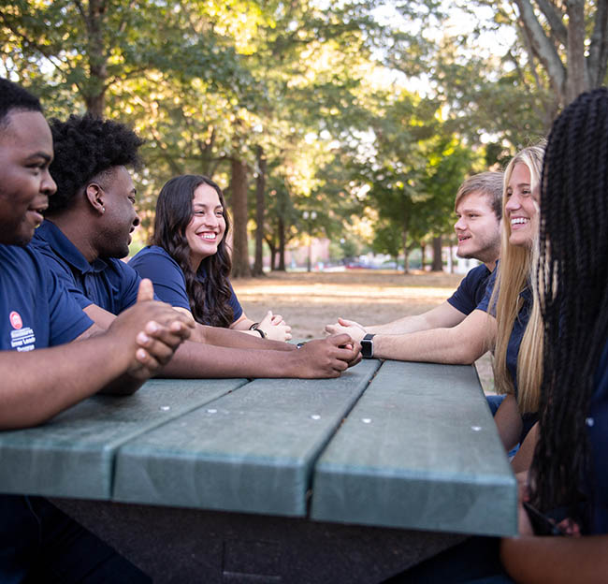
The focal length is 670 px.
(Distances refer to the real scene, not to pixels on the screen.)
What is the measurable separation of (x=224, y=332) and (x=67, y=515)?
1225 mm

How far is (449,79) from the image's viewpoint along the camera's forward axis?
17281 millimetres

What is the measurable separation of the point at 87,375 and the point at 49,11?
11732mm

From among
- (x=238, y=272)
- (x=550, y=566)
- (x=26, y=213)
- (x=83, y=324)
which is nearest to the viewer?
(x=550, y=566)

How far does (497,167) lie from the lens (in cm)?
2952

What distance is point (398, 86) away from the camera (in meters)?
24.4

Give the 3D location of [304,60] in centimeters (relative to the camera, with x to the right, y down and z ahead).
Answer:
(2, -752, 2192)

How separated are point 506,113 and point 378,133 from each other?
6265mm

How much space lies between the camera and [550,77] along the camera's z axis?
996 cm

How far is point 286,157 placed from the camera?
76.0ft

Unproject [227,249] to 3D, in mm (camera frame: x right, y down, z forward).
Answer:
(-459, -256, 4062)

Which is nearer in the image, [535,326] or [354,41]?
[535,326]

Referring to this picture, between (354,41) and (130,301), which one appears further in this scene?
(354,41)

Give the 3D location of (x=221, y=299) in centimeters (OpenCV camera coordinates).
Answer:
(-47, 5, 382)

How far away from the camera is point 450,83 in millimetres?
17375

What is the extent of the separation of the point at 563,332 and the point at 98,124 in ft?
7.56

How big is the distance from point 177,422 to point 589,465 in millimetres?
875

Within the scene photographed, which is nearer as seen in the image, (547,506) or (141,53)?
(547,506)

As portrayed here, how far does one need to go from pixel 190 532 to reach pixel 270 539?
18 centimetres

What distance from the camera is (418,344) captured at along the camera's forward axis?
9.52 ft

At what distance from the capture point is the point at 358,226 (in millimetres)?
55438

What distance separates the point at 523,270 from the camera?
257 centimetres

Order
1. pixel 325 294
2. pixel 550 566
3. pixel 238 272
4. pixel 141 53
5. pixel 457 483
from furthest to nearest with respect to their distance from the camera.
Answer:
pixel 238 272
pixel 325 294
pixel 141 53
pixel 550 566
pixel 457 483
